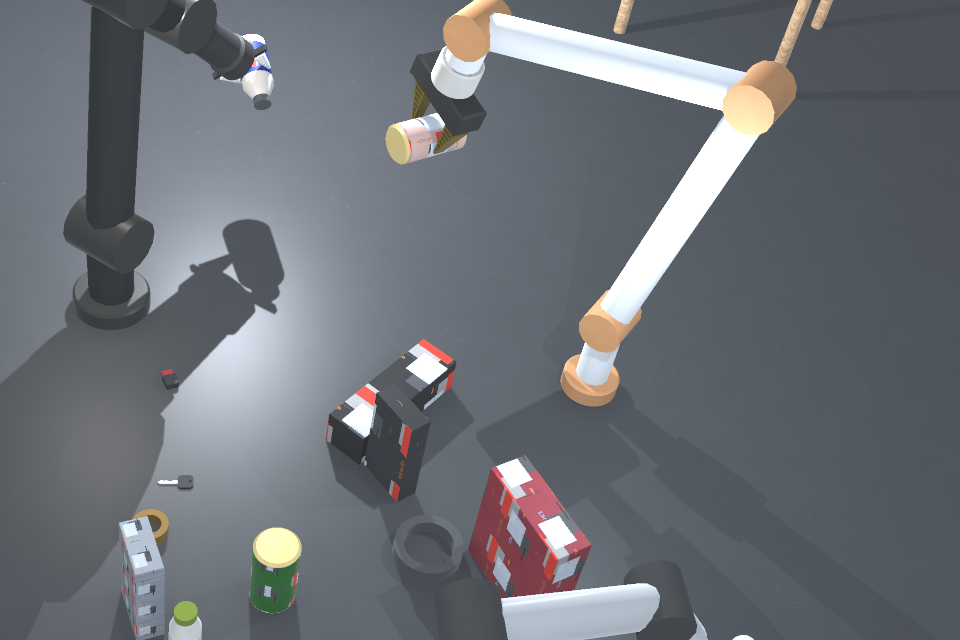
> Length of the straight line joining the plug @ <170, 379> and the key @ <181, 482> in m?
0.20
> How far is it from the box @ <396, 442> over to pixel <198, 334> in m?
0.45
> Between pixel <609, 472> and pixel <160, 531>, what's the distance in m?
0.72
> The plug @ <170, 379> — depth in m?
2.11
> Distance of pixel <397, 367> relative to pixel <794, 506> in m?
0.69
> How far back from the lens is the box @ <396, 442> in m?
1.96
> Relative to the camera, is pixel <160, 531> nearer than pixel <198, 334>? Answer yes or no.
yes
